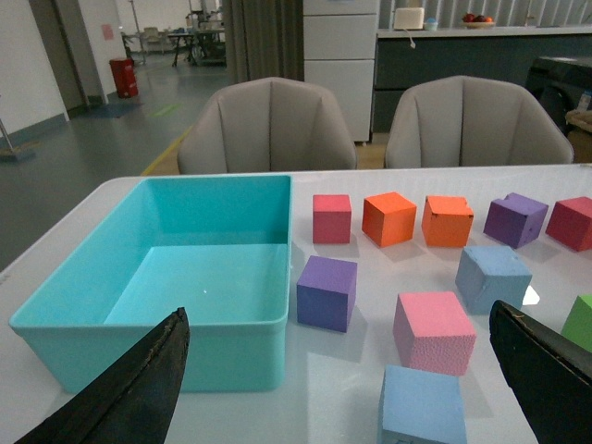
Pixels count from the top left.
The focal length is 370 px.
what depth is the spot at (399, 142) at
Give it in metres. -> 0.968 m
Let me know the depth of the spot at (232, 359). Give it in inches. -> 12.9 in
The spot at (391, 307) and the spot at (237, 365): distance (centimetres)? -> 21.7 cm
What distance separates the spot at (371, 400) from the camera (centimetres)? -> 35.1 cm
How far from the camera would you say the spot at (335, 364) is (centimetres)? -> 38.9 cm
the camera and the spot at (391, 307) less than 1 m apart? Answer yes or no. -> yes
